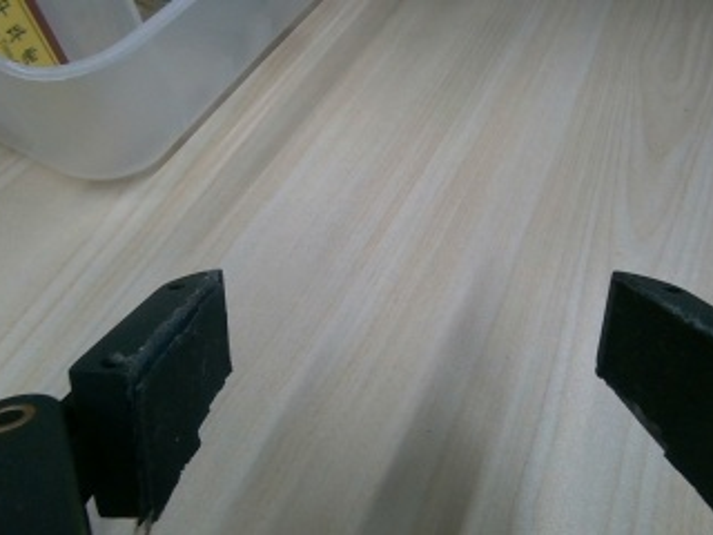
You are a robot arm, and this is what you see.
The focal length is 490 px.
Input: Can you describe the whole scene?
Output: A gripper's two black, worn-looking fingers come in from the lower left and right, with nothing held between them. Below them is a light surface with a wood-grain pattern, mostly bare. In the top left corner is part of a translucent plastic container holding something yellow with dark printed characters.
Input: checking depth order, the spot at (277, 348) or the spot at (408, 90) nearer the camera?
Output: the spot at (277, 348)
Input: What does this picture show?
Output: It shows the black fingers of an open gripper over a pale wood-grain surface, with part of a translucent plastic container at the top left.
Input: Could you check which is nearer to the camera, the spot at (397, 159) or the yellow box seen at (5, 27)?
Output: the yellow box seen at (5, 27)
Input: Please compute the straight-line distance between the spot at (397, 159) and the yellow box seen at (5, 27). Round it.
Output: 12 cm
